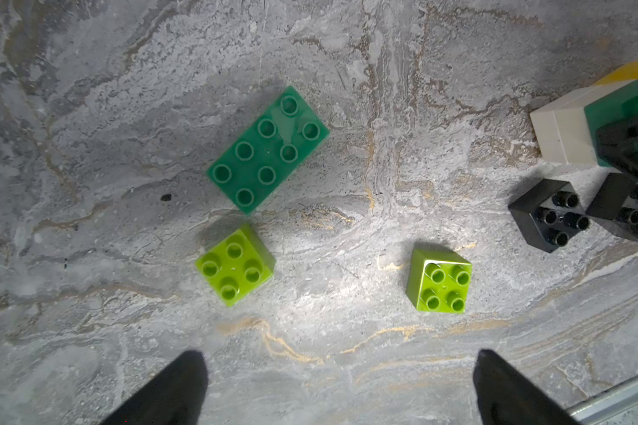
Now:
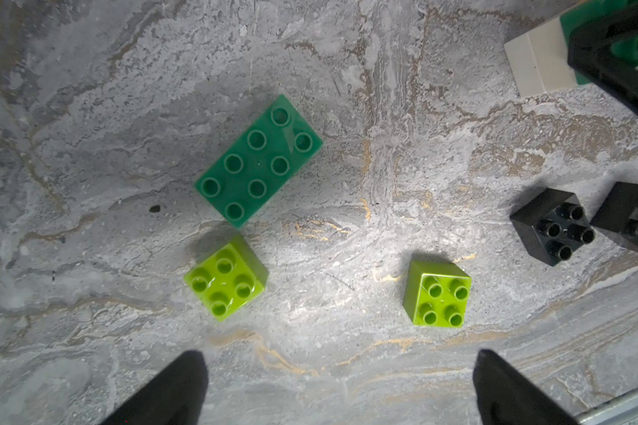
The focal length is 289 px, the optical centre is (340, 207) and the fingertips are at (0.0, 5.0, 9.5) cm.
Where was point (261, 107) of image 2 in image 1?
[270, 99]
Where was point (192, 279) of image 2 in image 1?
[203, 264]
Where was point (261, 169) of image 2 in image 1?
[270, 156]
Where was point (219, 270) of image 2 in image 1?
[229, 255]
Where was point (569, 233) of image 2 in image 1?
[565, 220]
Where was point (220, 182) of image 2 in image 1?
[231, 169]
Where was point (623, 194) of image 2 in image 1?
[615, 183]
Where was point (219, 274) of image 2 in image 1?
[229, 259]
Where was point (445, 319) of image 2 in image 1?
[448, 305]
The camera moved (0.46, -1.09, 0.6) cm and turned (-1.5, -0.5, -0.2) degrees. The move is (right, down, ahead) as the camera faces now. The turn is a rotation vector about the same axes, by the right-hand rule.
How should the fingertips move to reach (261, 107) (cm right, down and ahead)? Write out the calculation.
Same point in image 1: (270, 99)
Lens distortion: small, but non-square pixels can throw off triangulation
Depth ≈ 16.1 cm
Right of the camera ≈ -4.4 cm
Down from the camera ≈ -5.2 cm
Offset = (right, down, depth) - fingertips = (-4.4, -5.2, 16.1) - (0.0, 5.0, 9.5) = (-4.4, -10.2, 6.6) cm
If I closed now, would that point be between the fingertips? no
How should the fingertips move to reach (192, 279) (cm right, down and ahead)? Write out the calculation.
Same point in image 1: (203, 264)
Lens distortion: small
Without the rotation = (203, 264) rotated by (1.5, 0.5, 0.2) degrees = (207, 255)
Disparity in y = 255 - 279 = -24 px
Pixels from centre = 255 - 207 = 48 px
Depth = (focal length * move down - pixels from centre * move ahead) / disparity = (289 * (-1.09) - 48 * 0.6) / (-24) = (-315.01 - 28.8) / (-24) = -343.81 / (-24) = 14.3 cm
Right of the camera ≈ -7.3 cm
Down from the camera ≈ 3.4 cm
Offset = (right, down, depth) - fingertips = (-7.3, 3.4, 14.3) - (0.0, 5.0, 9.5) = (-7.3, -1.6, 4.8) cm
If I closed now, would that point be between the fingertips? no
